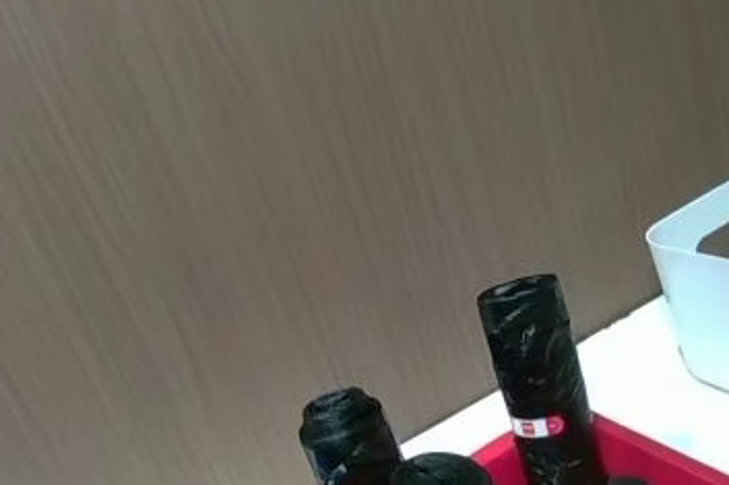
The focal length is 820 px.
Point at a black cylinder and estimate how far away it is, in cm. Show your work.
Location: (525, 320)
Endpoints: (516, 433), (590, 414)
Size in the image = √((590 − 516)² + (433 − 414)²) = 76 px
True size ≈ 4.2 cm
Distance = focal length × true size / size in the image = 820 × 4.2 / 76 = 45.3 cm
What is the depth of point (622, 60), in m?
0.673
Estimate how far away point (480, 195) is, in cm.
63.6
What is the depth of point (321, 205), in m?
0.578
